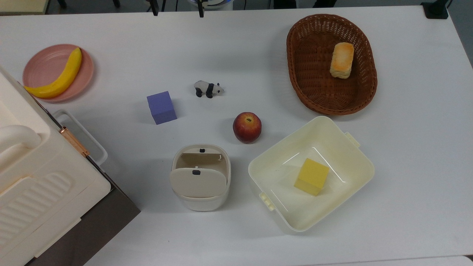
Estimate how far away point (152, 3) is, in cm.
63.3
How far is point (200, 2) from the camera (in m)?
0.620
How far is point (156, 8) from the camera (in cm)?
65.4
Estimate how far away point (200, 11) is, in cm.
64.2
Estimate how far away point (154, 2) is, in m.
0.635
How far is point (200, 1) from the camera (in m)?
0.619
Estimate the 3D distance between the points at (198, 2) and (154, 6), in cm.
9.1
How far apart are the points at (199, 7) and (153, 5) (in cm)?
8.9
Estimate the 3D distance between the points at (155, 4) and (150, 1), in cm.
1.4
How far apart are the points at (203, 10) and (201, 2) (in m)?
0.025
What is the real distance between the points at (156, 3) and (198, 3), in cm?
9.0
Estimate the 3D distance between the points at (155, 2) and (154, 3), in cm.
0.4
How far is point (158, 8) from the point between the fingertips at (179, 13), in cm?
4.2
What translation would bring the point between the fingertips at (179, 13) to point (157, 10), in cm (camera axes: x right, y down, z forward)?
-4.2, -0.4, -0.6
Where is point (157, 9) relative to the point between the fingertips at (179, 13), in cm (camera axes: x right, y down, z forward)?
-4.2, -0.4, -0.6
